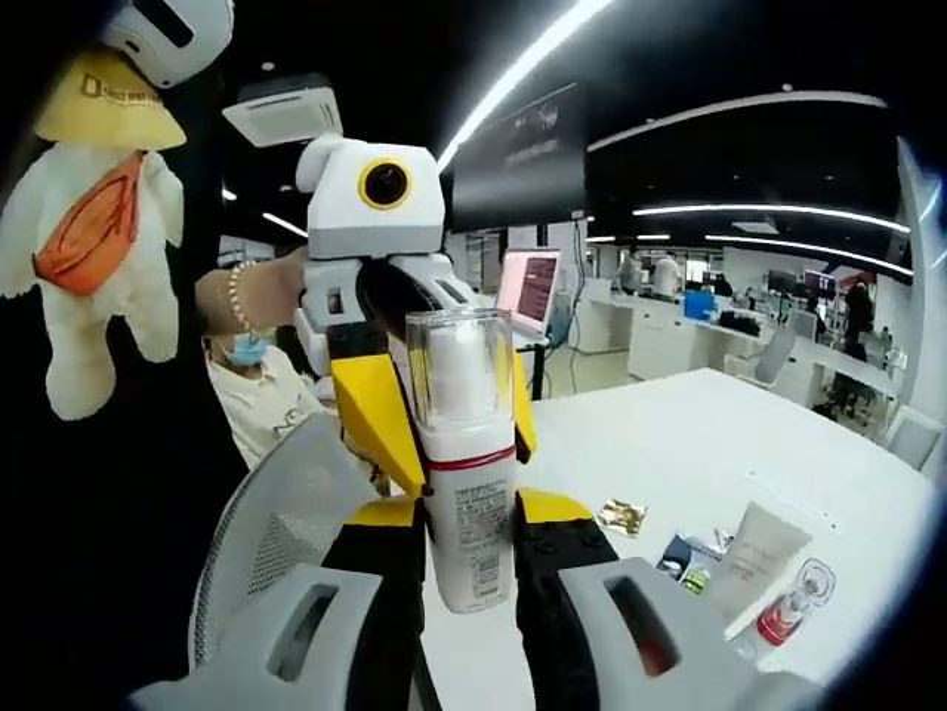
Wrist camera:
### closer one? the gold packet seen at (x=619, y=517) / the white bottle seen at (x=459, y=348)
white bottle

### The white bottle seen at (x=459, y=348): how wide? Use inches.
1.0

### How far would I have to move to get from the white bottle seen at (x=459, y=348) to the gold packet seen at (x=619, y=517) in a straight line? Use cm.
41.4

